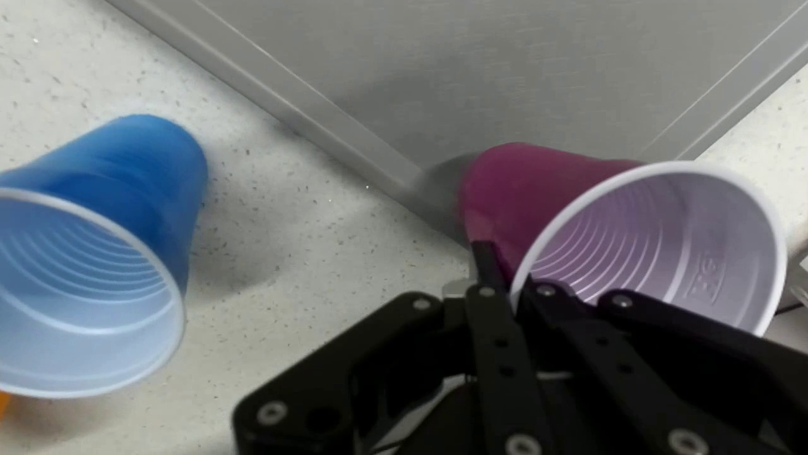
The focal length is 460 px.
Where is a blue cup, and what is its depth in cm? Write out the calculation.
Pixel: (95, 252)
Endpoints: (103, 125), (103, 393)
Size in the image = 393 - 125 = 268 px
True size: about 12.0 cm
Depth = focal length * true size / size in the image = 460 * 12.0 / 268 = 20.6 cm
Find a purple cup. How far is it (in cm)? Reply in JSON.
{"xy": [618, 233], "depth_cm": 19.8}
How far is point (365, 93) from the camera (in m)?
0.25
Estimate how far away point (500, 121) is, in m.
0.27
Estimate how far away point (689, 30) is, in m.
0.25
